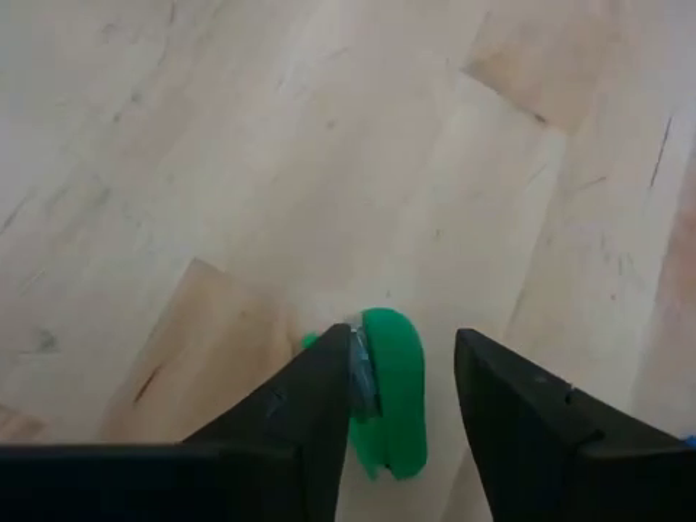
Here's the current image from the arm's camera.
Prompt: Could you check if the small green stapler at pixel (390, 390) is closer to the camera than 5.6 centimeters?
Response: No

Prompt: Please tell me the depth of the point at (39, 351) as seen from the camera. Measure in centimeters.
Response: Roughly 10.8 centimeters

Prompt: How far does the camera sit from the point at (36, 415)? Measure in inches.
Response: Roughly 4.2 inches

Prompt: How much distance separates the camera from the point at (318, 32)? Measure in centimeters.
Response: Roughly 14.2 centimeters

